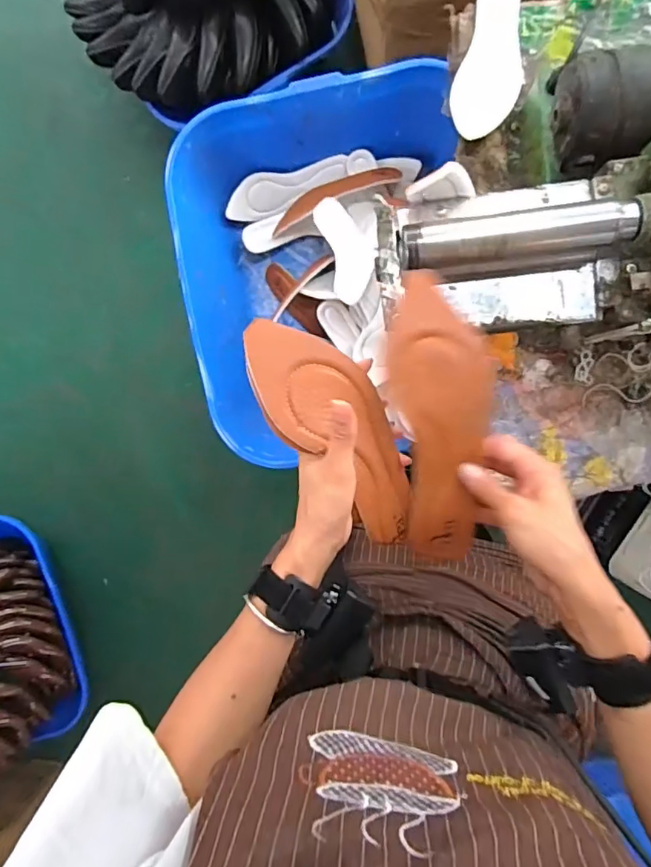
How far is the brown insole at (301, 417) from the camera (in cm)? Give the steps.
Edges: (246, 329), (408, 507)
True size ≈ 18.7 cm
Size in the image = √((408 - 246)² + (507 - 329)²) = 241 px
Focal length ≈ 520 px
Depth = focal length × true size / size in the image = 520 × 18.7 / 241 = 40.3 cm
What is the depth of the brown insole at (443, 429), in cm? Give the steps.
Edges: (434, 277), (434, 559)
True size ≈ 22.3 cm
Size in the image = 559 - 277 = 282 px
Depth = focal length × true size / size in the image = 520 × 22.3 / 282 = 41.1 cm
